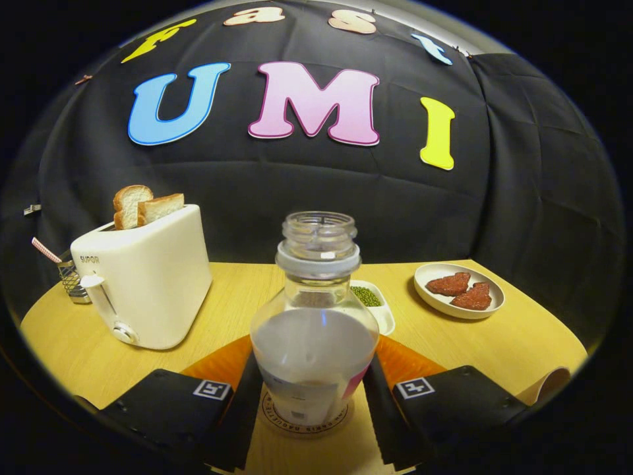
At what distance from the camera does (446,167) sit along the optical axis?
619 mm

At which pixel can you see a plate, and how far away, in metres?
(459, 292), 0.338 metres

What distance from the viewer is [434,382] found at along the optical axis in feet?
0.19

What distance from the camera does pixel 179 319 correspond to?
0.20 metres

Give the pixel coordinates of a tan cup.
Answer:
[550,384]

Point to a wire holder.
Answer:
(72, 280)

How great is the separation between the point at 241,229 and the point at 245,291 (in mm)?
238

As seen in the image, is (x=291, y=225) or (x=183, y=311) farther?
(x=183, y=311)

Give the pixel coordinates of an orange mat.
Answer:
(221, 363)

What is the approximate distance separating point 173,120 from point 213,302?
0.53 m

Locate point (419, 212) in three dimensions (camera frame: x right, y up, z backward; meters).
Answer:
(0.330, 0.097, -0.640)

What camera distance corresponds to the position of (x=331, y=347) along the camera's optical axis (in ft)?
0.26

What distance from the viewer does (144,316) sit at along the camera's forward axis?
154mm

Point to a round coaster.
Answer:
(275, 415)

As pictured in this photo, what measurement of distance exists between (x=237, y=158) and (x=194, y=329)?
440 millimetres

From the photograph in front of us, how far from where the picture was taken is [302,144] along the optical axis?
0.50 meters

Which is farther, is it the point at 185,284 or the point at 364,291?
the point at 364,291

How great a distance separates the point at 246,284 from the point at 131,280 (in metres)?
0.24

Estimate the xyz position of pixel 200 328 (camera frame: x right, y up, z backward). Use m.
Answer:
(-0.155, -0.138, -0.234)

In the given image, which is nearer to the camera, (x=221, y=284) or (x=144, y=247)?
(x=144, y=247)

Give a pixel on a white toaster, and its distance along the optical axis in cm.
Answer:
(148, 283), 15.8 cm

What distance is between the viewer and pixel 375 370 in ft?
0.28

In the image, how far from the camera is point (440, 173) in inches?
24.40
